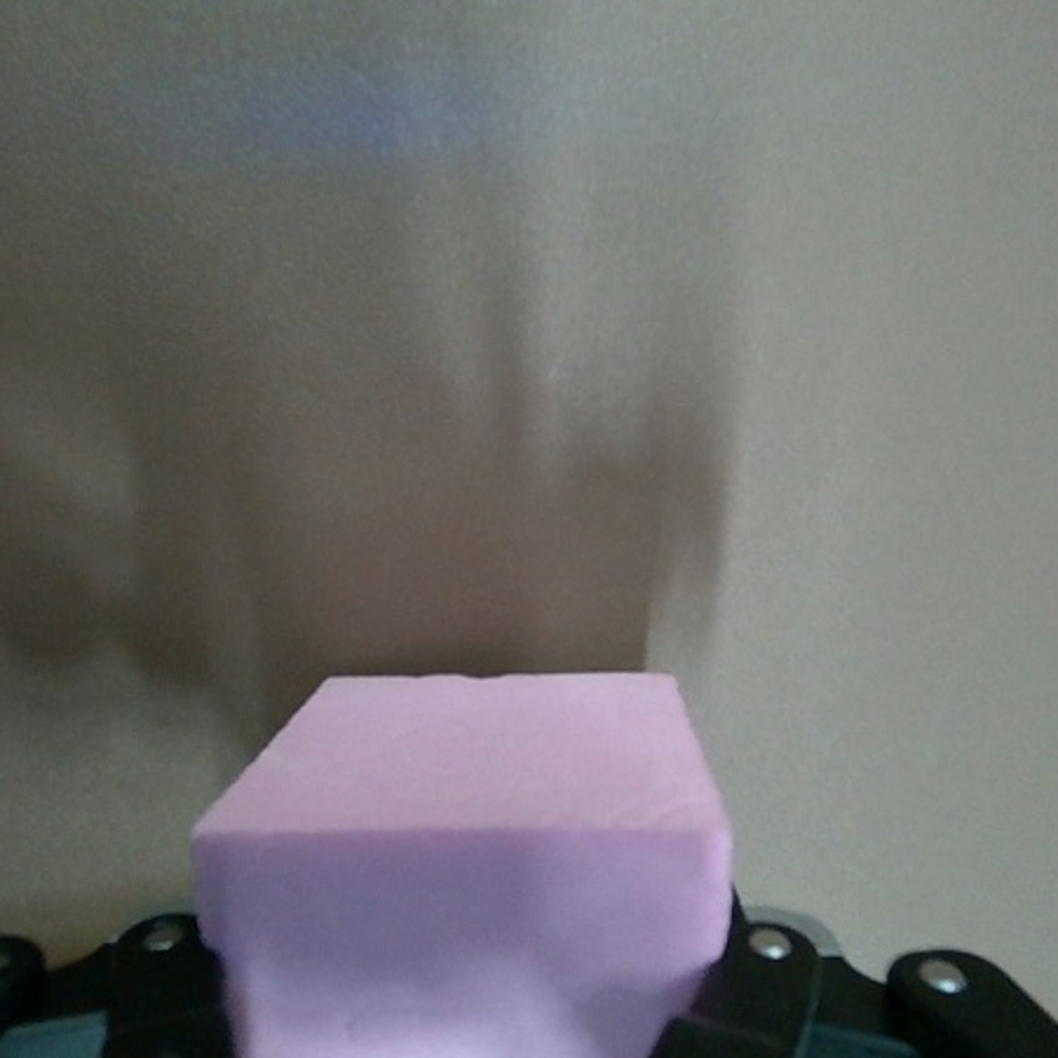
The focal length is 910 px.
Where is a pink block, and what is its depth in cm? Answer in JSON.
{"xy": [463, 880], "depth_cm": 10.8}
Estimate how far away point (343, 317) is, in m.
0.14
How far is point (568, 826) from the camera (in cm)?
10.7
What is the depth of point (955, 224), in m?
0.15
